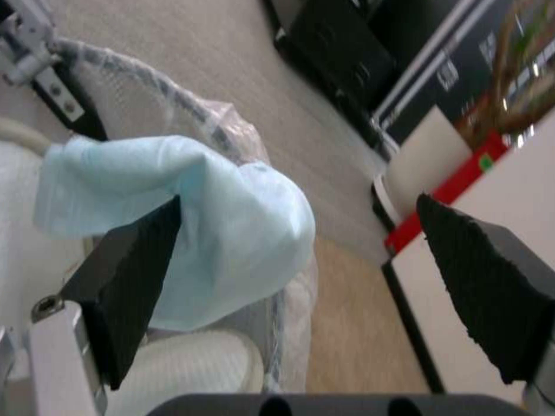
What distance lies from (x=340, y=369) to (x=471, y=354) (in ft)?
1.646

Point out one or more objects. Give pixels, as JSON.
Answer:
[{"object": "mask", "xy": [231, 231]}]

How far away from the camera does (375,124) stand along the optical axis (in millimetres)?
2130

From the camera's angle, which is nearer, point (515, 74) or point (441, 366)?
point (441, 366)

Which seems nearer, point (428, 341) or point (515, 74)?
point (428, 341)

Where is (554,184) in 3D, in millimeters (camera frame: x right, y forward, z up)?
(823, 837, 53)

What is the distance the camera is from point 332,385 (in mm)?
646

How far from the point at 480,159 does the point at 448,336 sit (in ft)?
1.931

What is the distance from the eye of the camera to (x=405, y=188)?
4.775ft

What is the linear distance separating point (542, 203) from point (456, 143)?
0.484 meters

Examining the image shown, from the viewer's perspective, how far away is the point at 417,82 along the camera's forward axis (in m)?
2.022

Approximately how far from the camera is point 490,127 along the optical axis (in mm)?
1354

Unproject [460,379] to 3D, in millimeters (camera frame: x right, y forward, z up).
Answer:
(585, 901, -410)

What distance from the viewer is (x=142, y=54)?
0.817 metres

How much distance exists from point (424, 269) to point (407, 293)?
0.094 meters

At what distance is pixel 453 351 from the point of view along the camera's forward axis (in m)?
0.935

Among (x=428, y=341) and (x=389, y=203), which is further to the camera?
(x=389, y=203)

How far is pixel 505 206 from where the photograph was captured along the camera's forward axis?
0.923 metres
